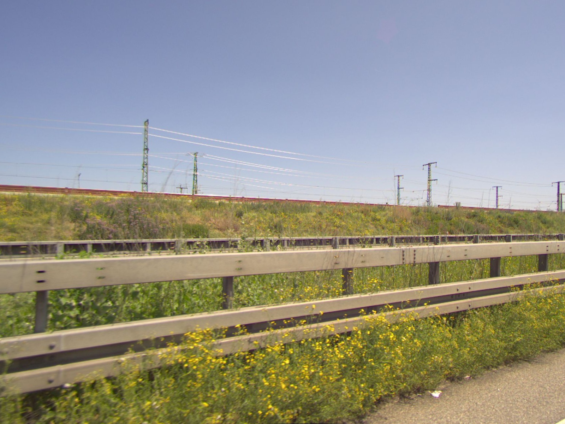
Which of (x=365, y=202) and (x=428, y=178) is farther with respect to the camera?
(x=428, y=178)

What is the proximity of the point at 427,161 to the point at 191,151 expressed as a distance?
1817 inches

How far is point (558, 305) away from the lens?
4.15 metres

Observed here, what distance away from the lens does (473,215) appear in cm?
4303

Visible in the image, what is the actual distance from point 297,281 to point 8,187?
3156 cm

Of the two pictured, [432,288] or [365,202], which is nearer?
[432,288]

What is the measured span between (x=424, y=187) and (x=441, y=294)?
221 ft

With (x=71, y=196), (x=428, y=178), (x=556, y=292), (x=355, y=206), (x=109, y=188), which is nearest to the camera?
(x=556, y=292)

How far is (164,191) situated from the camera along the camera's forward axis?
3277cm

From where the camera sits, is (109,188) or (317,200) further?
(317,200)

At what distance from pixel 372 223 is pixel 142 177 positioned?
27749 millimetres

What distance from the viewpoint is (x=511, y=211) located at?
50.1 metres

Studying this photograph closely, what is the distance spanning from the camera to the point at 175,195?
31.5 metres

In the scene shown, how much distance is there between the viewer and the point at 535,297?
4.79m

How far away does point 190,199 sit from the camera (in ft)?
103

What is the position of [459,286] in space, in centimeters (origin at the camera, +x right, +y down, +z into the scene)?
(207, 83, 392)

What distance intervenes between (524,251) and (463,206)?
144ft

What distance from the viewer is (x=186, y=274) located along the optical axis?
9.00 ft

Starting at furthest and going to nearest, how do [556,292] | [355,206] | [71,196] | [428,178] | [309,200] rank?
[428,178] > [309,200] > [355,206] > [71,196] > [556,292]

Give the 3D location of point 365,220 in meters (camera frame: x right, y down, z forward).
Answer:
(8.38, 0.83, 34.44)

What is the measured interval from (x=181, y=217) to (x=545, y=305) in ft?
83.1

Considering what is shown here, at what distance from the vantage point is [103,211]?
2489cm

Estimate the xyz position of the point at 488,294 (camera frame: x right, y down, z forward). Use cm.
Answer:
(259, 99, 419)
